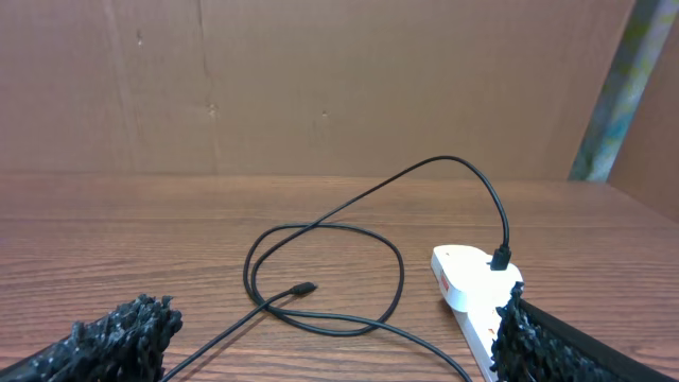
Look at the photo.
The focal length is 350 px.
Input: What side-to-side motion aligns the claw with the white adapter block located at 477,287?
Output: right by 12.2 cm
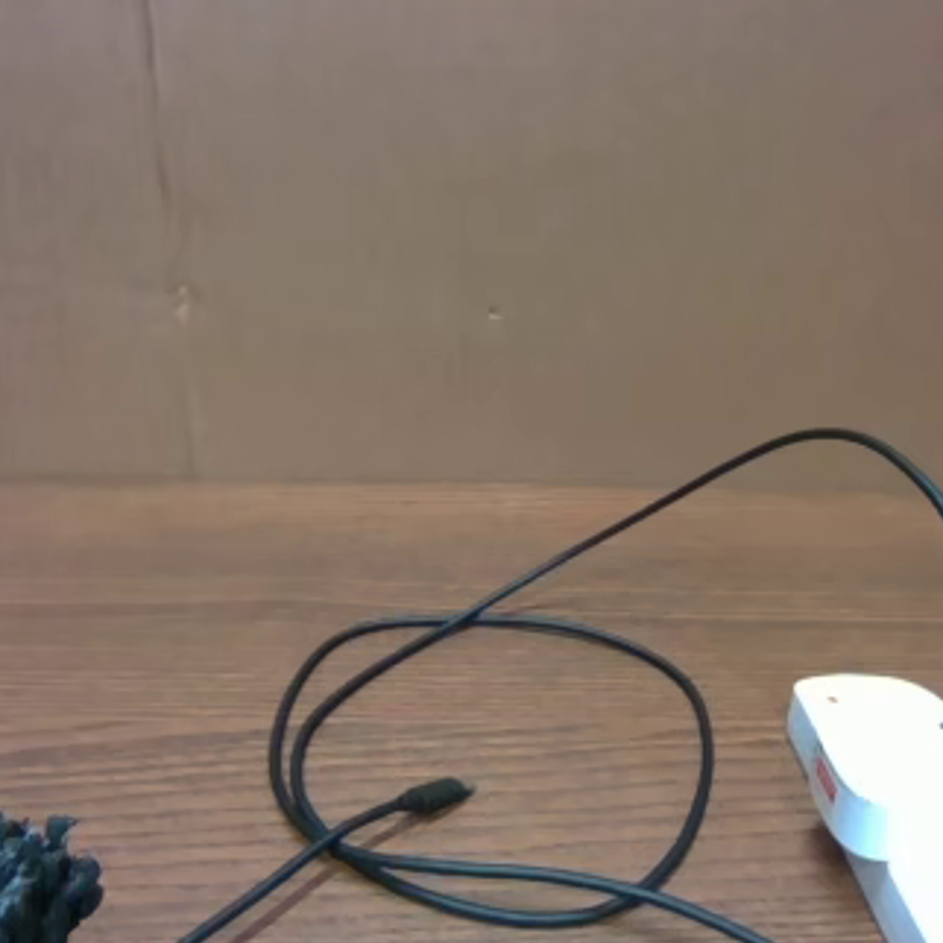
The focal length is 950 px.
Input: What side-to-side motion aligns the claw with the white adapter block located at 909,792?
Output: right by 11.9 cm
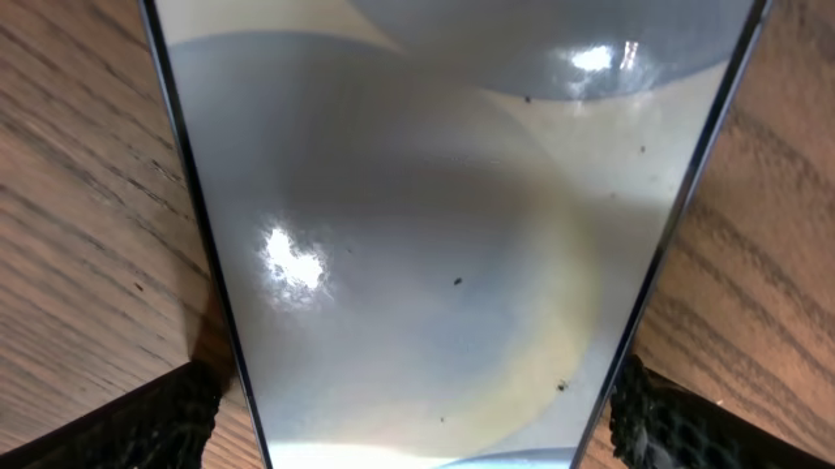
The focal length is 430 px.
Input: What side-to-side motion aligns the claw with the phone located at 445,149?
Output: right by 0.5 cm
